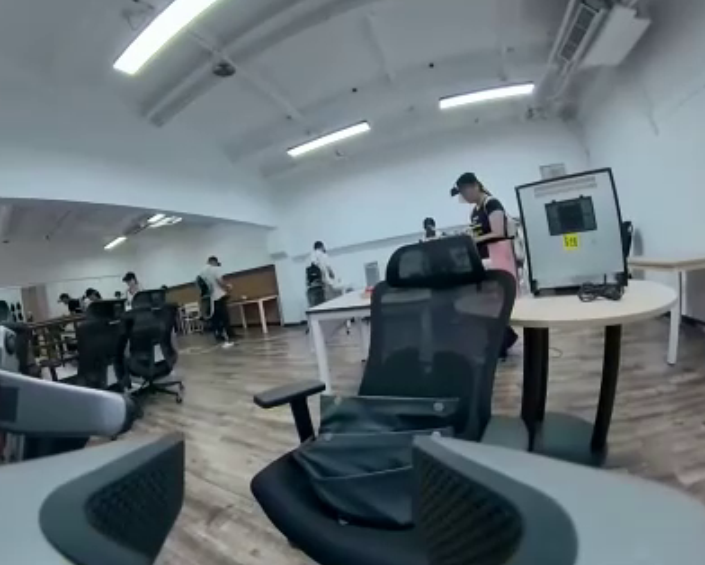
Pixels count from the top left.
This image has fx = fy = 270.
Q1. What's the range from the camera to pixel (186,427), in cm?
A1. 160.3 centimeters

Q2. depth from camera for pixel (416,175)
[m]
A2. 4.615 meters

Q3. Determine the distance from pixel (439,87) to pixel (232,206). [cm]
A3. 368.4 centimeters

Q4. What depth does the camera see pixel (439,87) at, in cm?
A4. 352.4 centimeters

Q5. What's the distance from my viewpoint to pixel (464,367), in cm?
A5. 80.8 centimeters

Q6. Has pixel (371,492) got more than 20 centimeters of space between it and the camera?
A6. yep

